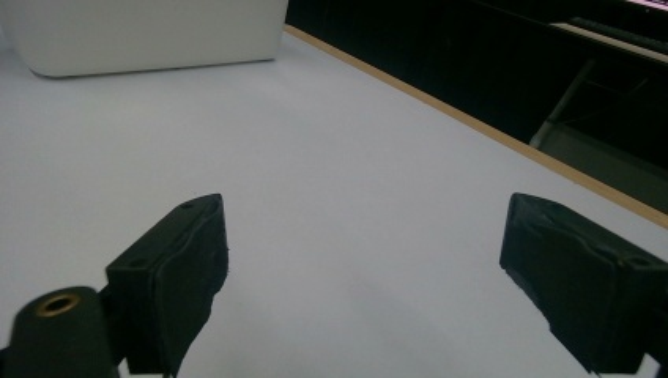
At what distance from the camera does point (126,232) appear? Roughly 19.1 centimeters.
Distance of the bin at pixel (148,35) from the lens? 32.5 centimeters.
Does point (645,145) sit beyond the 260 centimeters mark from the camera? no
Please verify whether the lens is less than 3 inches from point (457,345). no
